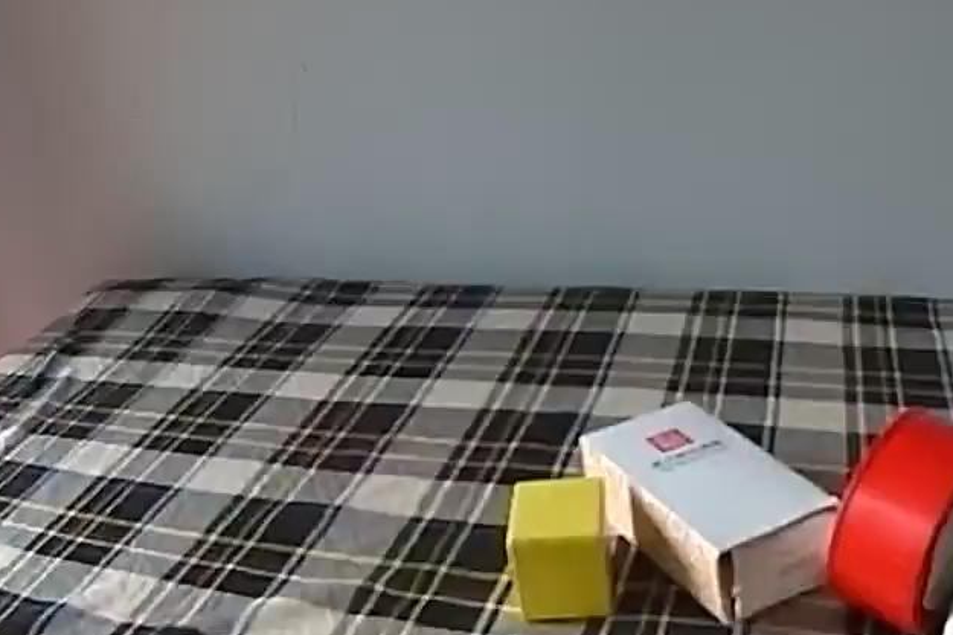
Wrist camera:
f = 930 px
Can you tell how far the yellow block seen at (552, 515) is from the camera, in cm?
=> 24.6 cm
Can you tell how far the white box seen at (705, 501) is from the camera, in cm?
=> 24.6 cm
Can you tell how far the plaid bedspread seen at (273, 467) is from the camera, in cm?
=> 32.6 cm
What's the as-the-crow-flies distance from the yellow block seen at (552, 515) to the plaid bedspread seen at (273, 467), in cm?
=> 13.5 cm
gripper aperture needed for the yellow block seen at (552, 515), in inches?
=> 1.0 in
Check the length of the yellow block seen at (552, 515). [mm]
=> 38 mm
